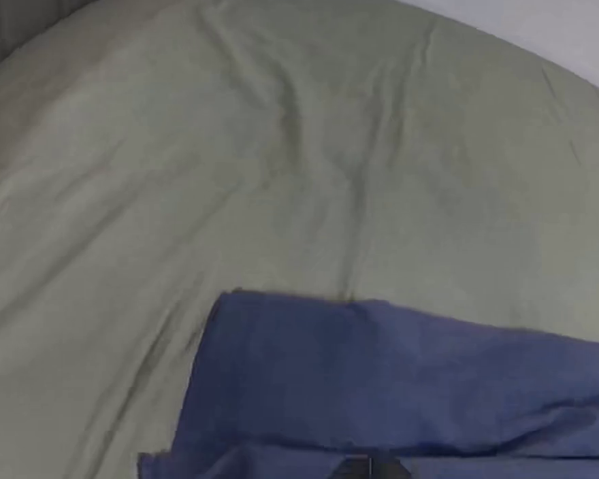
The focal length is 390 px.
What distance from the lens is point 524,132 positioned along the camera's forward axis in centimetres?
46.8

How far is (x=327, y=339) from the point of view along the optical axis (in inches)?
8.95

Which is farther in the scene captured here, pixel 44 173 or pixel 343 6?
pixel 343 6

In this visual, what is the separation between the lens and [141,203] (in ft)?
0.927

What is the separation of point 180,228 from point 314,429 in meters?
0.164

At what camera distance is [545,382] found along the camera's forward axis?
22.5cm

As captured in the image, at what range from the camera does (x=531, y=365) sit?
0.233 metres

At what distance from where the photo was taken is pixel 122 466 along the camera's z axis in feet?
0.542

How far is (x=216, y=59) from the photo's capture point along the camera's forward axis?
452 millimetres

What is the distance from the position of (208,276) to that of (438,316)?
0.156 metres

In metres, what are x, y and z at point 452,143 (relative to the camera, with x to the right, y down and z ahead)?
(0.166, -0.112, 0.403)

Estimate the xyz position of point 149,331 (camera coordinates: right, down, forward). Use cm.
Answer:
(-9.1, 5.1, 21.8)

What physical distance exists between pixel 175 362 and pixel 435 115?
39.5 centimetres

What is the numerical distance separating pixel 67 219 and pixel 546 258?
0.406m

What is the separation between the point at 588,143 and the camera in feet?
1.692

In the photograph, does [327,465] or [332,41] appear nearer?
[327,465]

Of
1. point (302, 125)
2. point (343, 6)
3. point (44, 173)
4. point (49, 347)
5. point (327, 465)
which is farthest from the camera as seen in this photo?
point (343, 6)

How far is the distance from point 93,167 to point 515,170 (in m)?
0.428

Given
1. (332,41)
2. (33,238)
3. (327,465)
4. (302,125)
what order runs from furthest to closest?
(332,41) → (302,125) → (33,238) → (327,465)

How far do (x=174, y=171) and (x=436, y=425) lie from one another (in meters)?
0.270

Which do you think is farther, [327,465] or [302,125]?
[302,125]

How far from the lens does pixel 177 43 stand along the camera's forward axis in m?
0.477

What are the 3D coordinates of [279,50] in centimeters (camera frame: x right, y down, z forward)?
(-3.4, -25.6, 49.2)
